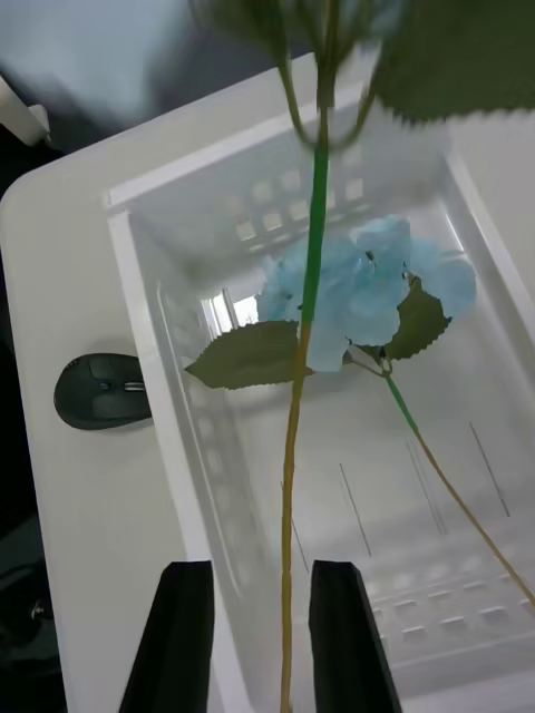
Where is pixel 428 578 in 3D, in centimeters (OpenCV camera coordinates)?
(12.3, 16.7, 32.5)

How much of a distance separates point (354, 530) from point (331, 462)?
55mm

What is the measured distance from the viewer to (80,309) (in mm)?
445

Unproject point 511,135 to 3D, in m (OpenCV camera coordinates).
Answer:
(0.222, -0.201, 0.390)

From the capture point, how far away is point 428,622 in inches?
12.10

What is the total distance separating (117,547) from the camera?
38.9cm

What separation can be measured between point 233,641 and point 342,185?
33.9 centimetres

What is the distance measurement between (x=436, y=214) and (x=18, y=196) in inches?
17.63

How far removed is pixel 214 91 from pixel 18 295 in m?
0.31

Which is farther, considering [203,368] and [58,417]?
[58,417]

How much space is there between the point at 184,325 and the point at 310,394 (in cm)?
12.0

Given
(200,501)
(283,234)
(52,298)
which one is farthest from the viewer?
(52,298)

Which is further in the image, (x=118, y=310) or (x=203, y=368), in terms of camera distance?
(x=118, y=310)

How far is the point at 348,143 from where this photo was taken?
0.33 m

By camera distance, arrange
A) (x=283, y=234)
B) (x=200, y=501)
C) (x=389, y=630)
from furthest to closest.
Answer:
1. (x=283, y=234)
2. (x=389, y=630)
3. (x=200, y=501)

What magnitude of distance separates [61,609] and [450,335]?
41.6 cm

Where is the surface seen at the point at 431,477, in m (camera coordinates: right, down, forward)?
(0.130, 0.095, 0.341)

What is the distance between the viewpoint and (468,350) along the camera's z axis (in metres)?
0.35

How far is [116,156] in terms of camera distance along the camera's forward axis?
18.64 inches

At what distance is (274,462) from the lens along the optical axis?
36.6cm

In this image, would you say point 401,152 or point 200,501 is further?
point 401,152

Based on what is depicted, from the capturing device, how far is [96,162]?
1.568 ft

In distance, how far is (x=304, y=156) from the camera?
323mm
